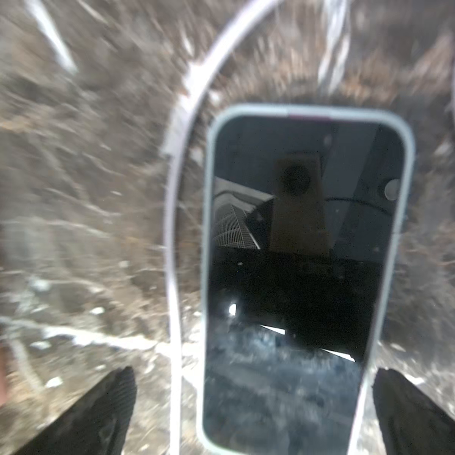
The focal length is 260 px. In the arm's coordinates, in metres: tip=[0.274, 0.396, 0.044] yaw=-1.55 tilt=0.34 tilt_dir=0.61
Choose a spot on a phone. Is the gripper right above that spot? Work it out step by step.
Phone: at (308, 169)
Spot straight below the gripper: (263, 337)
Error right in the image ≈ 0.018 m
Error up in the image ≈ 0.073 m
Image right, in the arm's axes = (cos(yaw), sin(yaw)) = (cos(-1.55), sin(-1.55)) = (0.021, -1.000)
Image up, in the arm's axes = (-sin(yaw), cos(yaw)) = (1.000, 0.021)
Move = error right × image right + error up × image up = 0.018 × (0.021, -1.000) + 0.073 × (1.000, 0.021) = (0.073, -0.016) m
Goal = tip + move = (0.274, 0.396) + (0.073, -0.016) = (0.347, 0.380) m
Length of the move = √(0.073² + (-0.016)²) = 0.075 m
Lined up (within 0.02 m)? 0.075 ≥ 0.02, so no
